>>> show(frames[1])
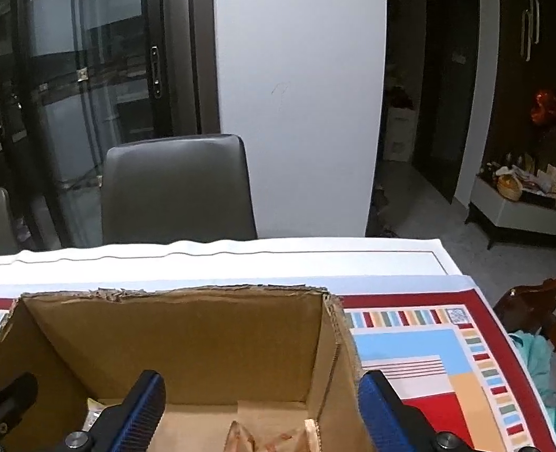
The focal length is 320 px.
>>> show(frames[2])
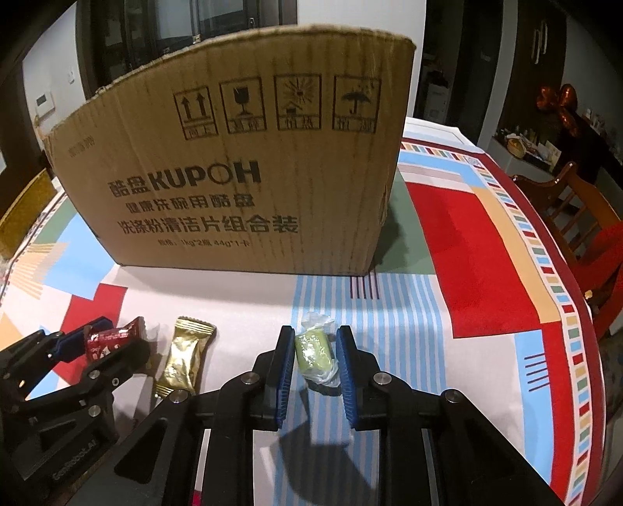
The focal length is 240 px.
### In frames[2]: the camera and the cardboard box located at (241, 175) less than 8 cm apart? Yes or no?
no

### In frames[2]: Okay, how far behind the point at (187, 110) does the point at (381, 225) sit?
5.3 cm.

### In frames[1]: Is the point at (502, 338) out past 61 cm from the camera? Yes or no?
no

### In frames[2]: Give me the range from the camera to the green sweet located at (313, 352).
Depth: 11.6 cm.

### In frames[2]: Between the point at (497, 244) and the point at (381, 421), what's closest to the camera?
The point at (381, 421) is in front.

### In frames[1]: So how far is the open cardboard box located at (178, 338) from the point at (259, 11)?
109.4 cm

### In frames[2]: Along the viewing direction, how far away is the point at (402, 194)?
Around 23.4 cm.

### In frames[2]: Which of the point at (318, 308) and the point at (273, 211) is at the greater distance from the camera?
The farther one is the point at (318, 308).

